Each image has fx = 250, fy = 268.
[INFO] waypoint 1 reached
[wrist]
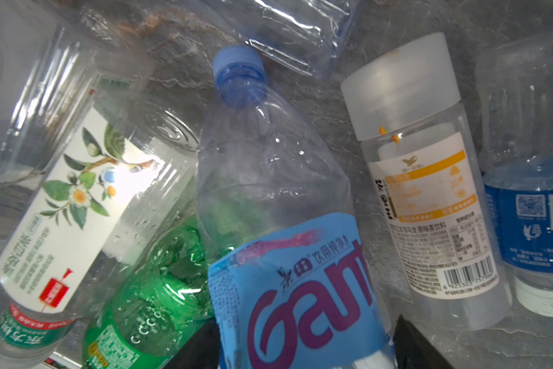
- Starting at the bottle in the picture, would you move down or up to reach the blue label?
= down
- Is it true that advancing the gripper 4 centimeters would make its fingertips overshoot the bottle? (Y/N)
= Y.
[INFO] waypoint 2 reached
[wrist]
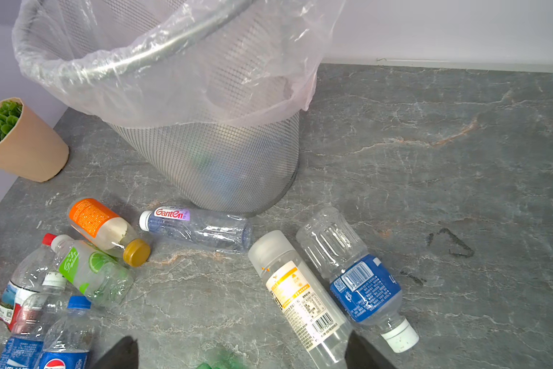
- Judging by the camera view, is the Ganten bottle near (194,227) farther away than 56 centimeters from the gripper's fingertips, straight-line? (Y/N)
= N.
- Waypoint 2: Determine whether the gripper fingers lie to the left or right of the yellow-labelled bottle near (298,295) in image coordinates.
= left
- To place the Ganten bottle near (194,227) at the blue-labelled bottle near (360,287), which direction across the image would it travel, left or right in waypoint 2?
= right
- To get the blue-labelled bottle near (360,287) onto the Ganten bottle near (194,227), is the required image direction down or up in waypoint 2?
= up
